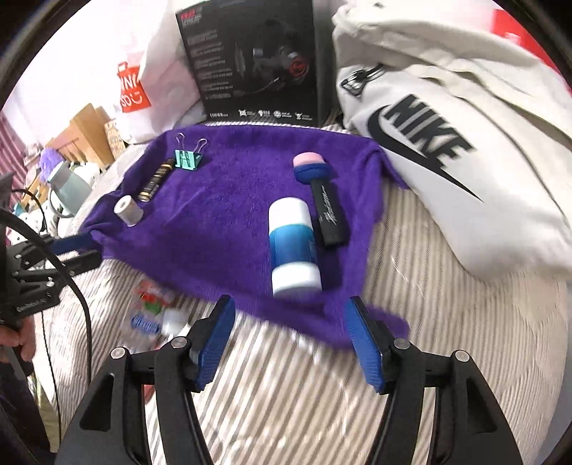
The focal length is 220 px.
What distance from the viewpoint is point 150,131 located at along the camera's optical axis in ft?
1.052

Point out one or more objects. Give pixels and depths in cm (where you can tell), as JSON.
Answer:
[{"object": "teal binder clip", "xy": [186, 159], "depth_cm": 26.4}, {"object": "plastic water bottle", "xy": [150, 315]}, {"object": "blue-and-white cylinder", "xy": [293, 247], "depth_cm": 15.9}, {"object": "black-and-gold tube", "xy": [157, 179], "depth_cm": 26.4}, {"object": "purple towel", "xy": [232, 200], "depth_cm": 23.4}, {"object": "pink cap", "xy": [308, 159], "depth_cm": 22.9}]

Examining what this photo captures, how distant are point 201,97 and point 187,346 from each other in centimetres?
39.6

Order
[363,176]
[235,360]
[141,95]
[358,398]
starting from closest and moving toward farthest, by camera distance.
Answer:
[358,398], [235,360], [363,176], [141,95]

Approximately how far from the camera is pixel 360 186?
0.207 meters

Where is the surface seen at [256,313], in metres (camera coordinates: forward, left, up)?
(0.140, 0.023, -0.047)

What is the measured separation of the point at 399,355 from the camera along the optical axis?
0.066 metres

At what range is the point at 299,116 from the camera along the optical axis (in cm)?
29.2

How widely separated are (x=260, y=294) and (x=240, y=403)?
0.095 m

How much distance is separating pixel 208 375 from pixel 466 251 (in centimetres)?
21.8

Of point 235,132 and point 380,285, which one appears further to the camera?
point 235,132

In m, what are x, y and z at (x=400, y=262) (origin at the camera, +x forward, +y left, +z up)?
(0.184, -0.101, -0.018)

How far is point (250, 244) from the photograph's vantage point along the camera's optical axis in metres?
0.204

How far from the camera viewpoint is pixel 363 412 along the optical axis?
12.4 cm

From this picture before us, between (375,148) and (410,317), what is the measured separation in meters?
0.168

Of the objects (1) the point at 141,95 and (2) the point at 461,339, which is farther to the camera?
(1) the point at 141,95

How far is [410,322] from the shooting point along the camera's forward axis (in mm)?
156

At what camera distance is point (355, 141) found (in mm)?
220
